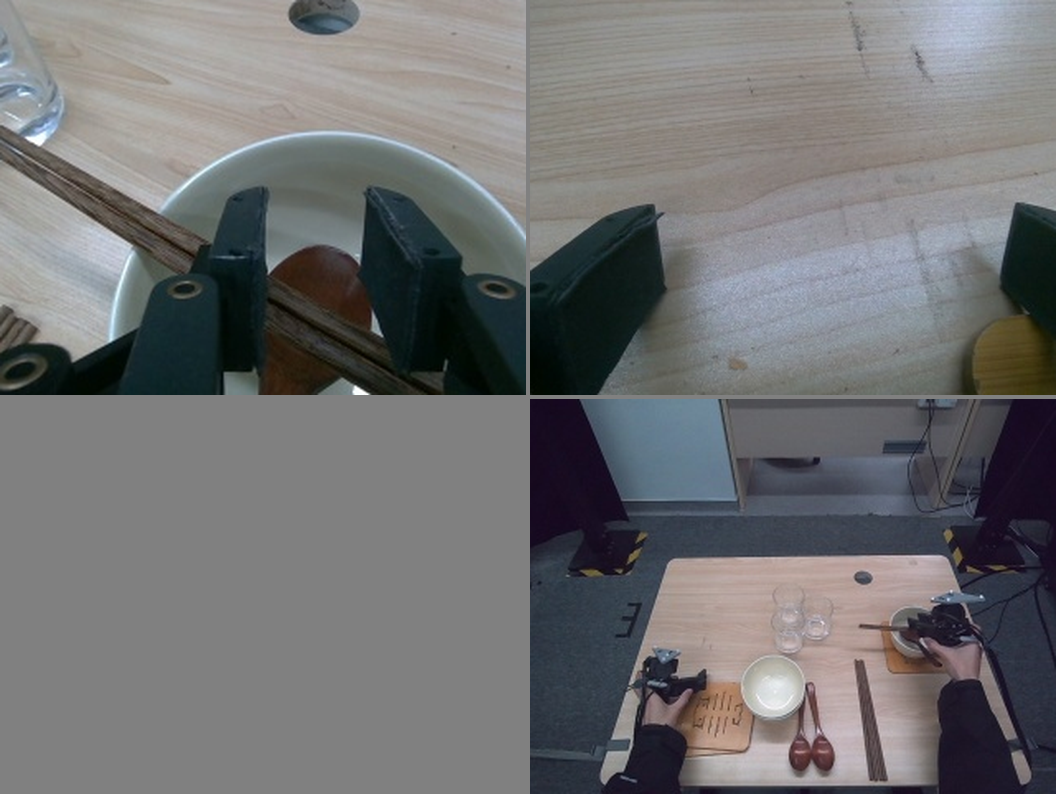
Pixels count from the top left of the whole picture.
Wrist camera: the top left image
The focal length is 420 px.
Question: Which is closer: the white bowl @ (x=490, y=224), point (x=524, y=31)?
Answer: The white bowl @ (x=490, y=224)

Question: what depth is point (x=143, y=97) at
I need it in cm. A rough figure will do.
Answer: 26 centimeters

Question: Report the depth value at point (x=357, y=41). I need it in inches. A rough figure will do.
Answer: 11 inches

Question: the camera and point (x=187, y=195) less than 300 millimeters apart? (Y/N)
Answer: Y

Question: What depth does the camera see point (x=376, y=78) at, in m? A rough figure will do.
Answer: 0.25 meters

